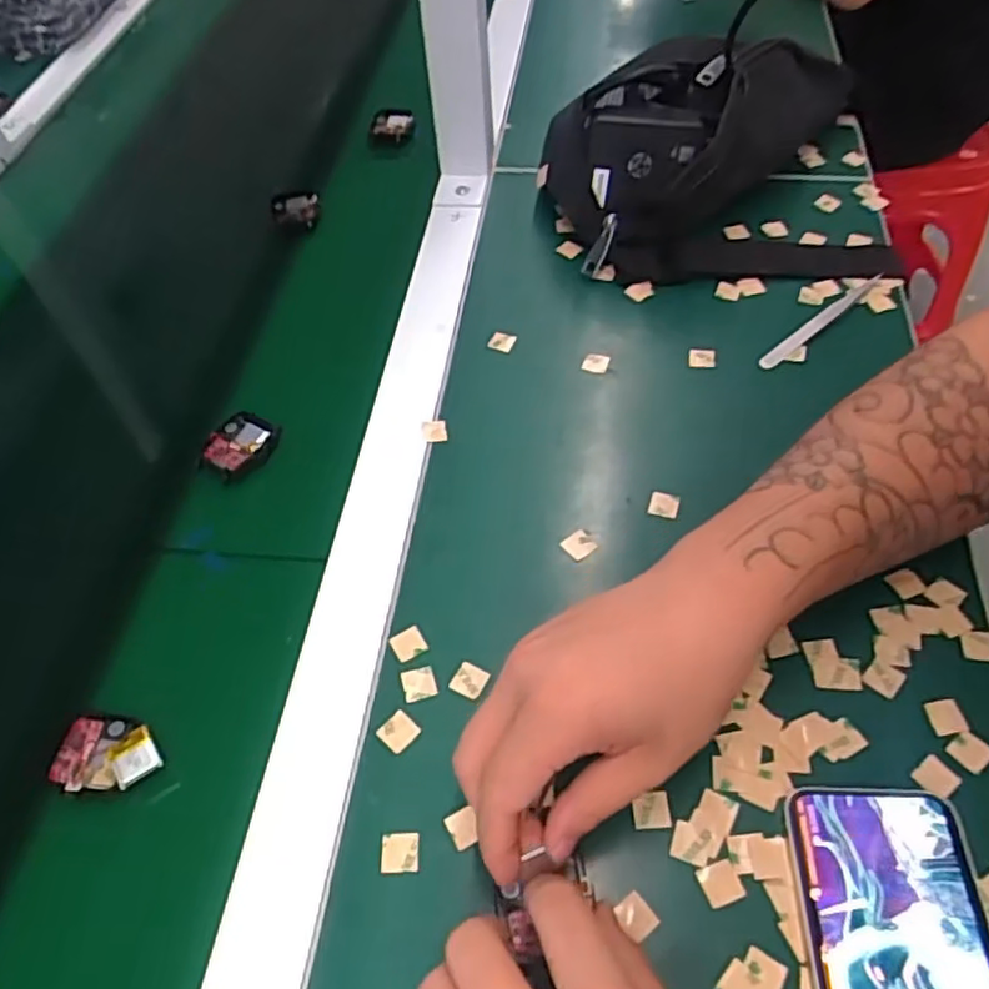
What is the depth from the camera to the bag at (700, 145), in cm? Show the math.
Opposite edges: (549, 124), (903, 271)
Actual size parallel to the image plane ≈ 28.2 cm
Apparent size = √((903 − 549)² + (271 − 124)²) = 383 px
Focal length ≈ 790 px
Depth = focal length × actual size / apparent size = 790 × 28.2 / 383 = 58.2 cm
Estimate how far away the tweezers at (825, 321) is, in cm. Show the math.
Opposite edges: (761, 368), (880, 275)
Actual size parallel to the image plane ≈ 10.0 cm
Apparent size = √((880 − 761)² + (368 − 275)²) = 151 px
Depth = focal length × actual size / apparent size = 790 × 10.0 / 151 = 52.3 cm
